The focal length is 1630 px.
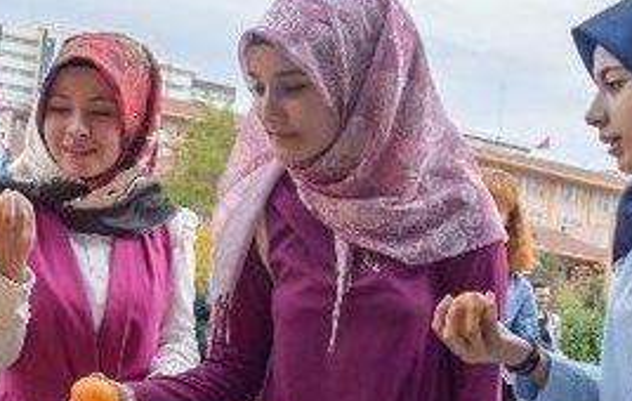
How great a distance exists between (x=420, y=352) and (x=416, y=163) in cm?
36

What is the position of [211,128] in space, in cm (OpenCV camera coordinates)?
(-404, -277, 6296)

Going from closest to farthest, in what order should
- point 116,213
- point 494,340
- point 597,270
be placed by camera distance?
point 494,340, point 116,213, point 597,270

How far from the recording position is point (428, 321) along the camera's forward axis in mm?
2823

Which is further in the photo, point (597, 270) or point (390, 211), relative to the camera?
point (597, 270)

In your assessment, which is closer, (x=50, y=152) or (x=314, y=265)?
(x=314, y=265)

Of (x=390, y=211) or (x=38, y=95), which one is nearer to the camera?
(x=390, y=211)

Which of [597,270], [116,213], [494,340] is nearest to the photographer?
[494,340]

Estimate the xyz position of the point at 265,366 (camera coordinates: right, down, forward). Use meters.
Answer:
(-0.09, 0.31, 3.06)

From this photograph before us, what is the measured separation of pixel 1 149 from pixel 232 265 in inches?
91.6

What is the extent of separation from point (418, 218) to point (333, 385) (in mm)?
329

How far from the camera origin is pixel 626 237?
8.44 feet

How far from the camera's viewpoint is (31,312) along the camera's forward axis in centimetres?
331

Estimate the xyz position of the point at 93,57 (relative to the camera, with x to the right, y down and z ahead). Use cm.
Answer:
(-48, -31, 355)

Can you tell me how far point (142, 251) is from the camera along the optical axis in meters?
3.53

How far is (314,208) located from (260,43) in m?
0.31

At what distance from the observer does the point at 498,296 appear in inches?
114

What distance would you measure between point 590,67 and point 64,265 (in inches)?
52.1

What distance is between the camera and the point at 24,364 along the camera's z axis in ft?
10.9

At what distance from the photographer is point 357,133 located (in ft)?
9.65

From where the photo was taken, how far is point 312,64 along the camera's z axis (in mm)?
2883

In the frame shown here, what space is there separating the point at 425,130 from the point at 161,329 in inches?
33.4

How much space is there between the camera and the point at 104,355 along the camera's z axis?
337 cm
